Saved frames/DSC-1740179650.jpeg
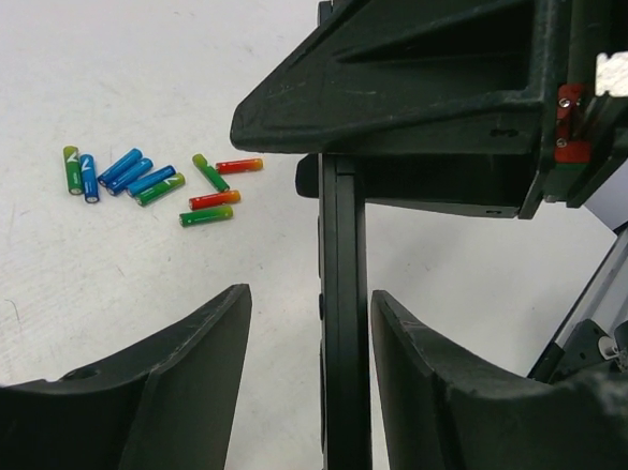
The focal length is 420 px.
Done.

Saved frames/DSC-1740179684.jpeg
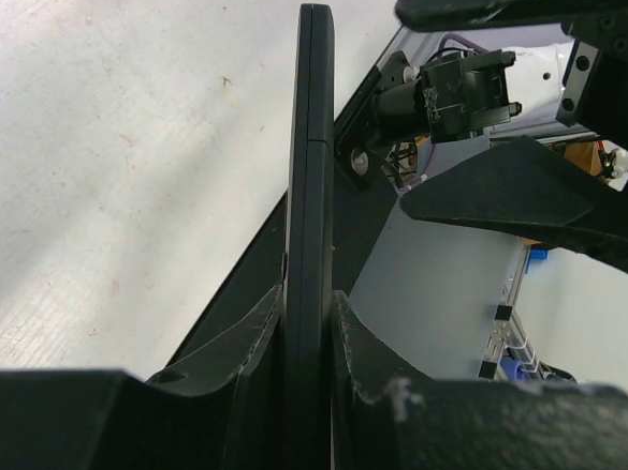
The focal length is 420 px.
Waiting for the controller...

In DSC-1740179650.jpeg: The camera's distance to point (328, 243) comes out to 11.0 centimeters.
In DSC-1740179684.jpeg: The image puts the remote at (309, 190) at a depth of 11.4 centimeters.
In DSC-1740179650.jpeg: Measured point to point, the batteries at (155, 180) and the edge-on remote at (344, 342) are 29.2 centimeters apart.
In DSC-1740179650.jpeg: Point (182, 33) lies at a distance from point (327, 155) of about 43.5 centimeters.
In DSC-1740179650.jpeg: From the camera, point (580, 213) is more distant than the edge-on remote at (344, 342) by 41.6 centimeters.
